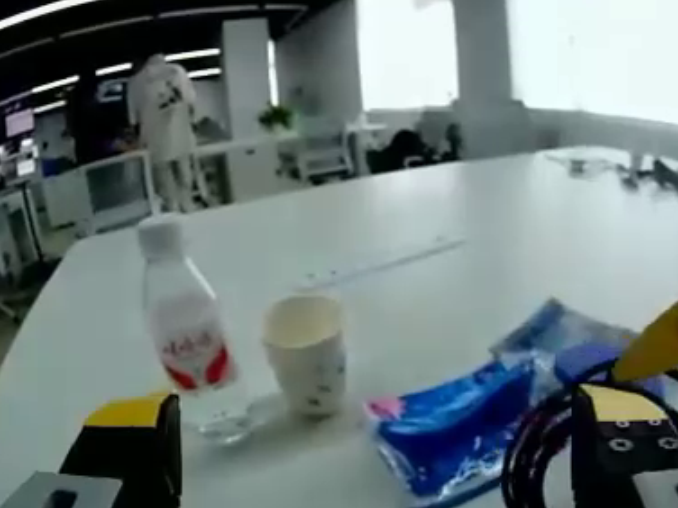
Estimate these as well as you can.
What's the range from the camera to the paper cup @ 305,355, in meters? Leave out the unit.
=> 0.256
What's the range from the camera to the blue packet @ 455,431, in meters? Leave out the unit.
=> 0.233
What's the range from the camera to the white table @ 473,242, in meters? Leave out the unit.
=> 0.601
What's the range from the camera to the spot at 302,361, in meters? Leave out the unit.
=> 0.258
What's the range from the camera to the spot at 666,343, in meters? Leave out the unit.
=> 0.115
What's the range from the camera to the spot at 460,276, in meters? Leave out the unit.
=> 0.497
